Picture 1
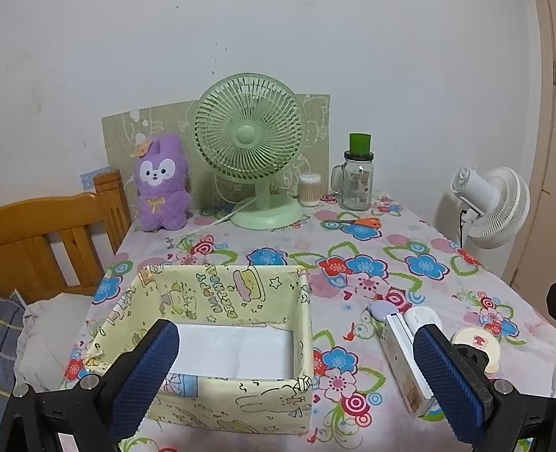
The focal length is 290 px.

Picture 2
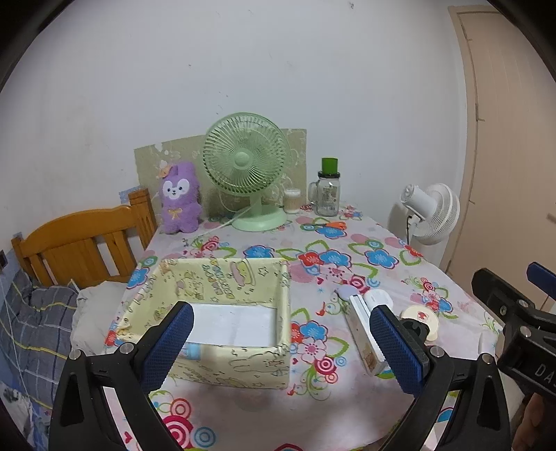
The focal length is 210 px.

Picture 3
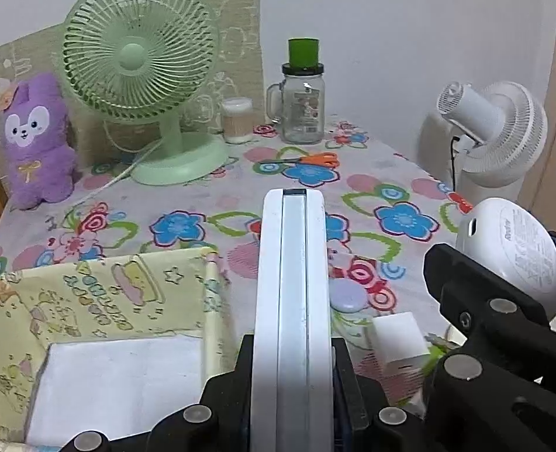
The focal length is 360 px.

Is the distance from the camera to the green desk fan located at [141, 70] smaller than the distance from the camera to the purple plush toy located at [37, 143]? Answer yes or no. Yes.
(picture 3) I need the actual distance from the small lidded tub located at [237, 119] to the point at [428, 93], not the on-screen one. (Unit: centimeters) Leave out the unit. 53.6
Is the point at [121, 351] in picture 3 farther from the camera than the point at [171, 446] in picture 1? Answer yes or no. Yes.
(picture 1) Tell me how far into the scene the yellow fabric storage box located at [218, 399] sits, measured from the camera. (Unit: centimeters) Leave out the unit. 18.3
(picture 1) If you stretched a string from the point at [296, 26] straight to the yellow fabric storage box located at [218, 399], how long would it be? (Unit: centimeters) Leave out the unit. 76.2
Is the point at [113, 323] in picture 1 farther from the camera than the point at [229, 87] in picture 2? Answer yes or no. No.
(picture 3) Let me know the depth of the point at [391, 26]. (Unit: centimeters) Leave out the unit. 70.1
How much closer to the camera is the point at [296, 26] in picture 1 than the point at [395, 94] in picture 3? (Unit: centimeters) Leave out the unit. 21.8
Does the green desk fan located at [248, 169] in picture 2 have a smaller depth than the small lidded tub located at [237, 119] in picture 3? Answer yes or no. Yes.
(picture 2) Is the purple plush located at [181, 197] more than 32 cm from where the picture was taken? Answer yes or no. Yes.
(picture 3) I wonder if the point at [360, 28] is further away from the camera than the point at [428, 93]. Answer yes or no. No.
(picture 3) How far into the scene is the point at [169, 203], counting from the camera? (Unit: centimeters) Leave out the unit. 48.9
